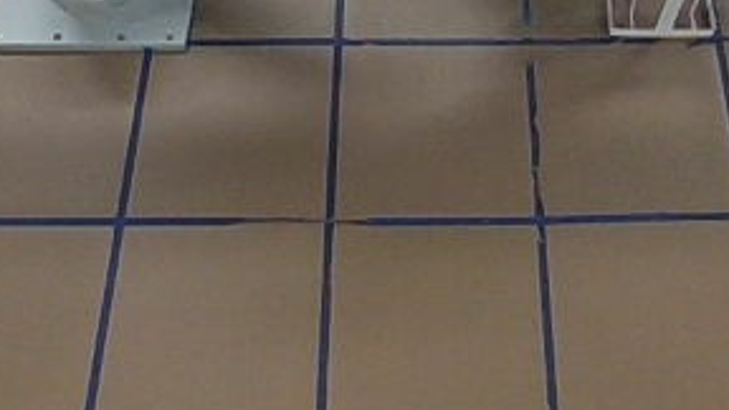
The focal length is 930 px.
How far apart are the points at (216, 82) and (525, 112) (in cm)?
38.2
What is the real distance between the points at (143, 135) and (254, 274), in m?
0.228
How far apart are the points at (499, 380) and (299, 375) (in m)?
0.209
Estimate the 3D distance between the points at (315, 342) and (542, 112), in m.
0.380
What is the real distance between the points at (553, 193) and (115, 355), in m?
0.511
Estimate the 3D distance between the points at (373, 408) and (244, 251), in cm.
22.7
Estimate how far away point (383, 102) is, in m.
1.141
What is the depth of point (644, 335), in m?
0.997
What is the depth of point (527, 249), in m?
1.044
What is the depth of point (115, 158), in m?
1.106
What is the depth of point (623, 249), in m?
1.043
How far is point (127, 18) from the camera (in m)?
1.184
